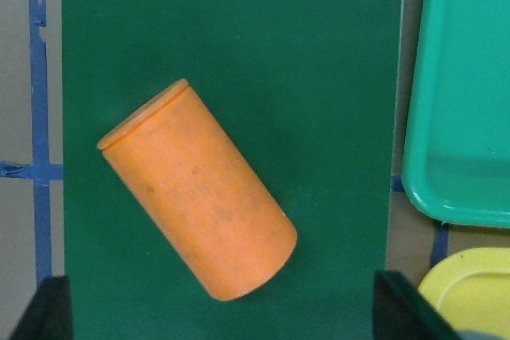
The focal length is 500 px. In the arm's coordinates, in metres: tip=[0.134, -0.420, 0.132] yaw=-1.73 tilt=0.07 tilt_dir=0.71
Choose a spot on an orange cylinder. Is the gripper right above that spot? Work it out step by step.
Orange cylinder: pixel (201, 192)
Spot straight below the gripper: (217, 251)
Gap right in the picture ≈ -0.006 m
Gap up in the picture ≈ 0.023 m
Picture right, in the arm's axes = (cos(yaw), sin(yaw)) = (cos(-1.73), sin(-1.73)) = (-0.159, -0.987)
Picture up, in the arm's axes = (-sin(yaw), cos(yaw)) = (0.987, -0.159)
Move = gap right × picture right + gap up × picture up = -0.006 × (-0.159, -0.987) + 0.023 × (0.987, -0.159) = (0.024, 0.002) m
Goal = tip + move = (0.134, -0.420) + (0.024, 0.002) = (0.158, -0.418) m
Length of the move = √(0.024² + 0.002²) = 0.024 m
Lined up (within 0.02 m)? 0.024 ≥ 0.02, so no
